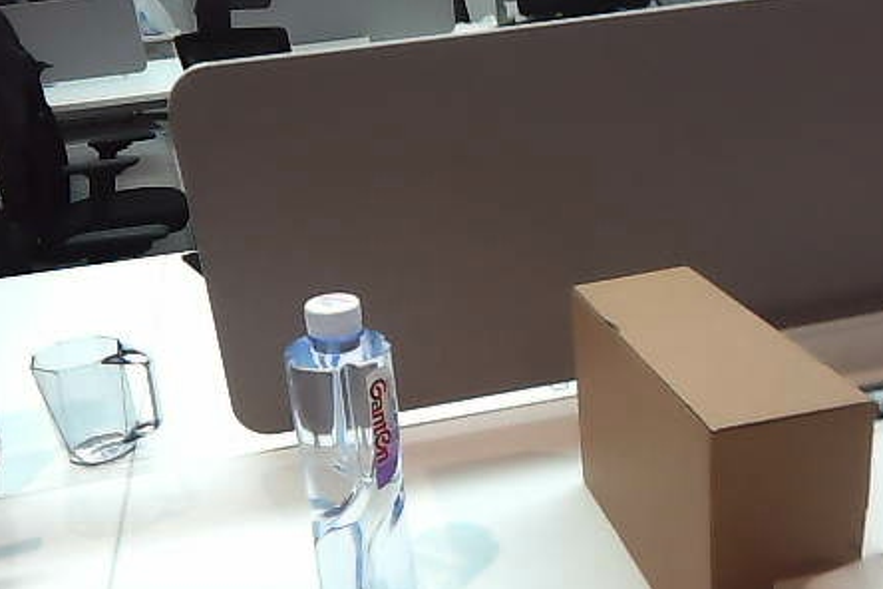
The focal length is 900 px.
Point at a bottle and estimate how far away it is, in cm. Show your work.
Location: (339, 373)
Endpoints: (304, 474), (401, 463)
Span in pixels = √((401 − 304)² + (474 − 463)²) = 98 px
Actual span ≈ 5.9 cm
Depth = focal length × actual span ÷ span in pixels = 900 × 5.9 ÷ 98 = 54.2 cm
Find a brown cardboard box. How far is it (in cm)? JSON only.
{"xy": [724, 442], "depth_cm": 46.8}
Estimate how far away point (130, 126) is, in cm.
351.8
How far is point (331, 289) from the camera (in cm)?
77.9
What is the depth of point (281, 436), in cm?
86.9
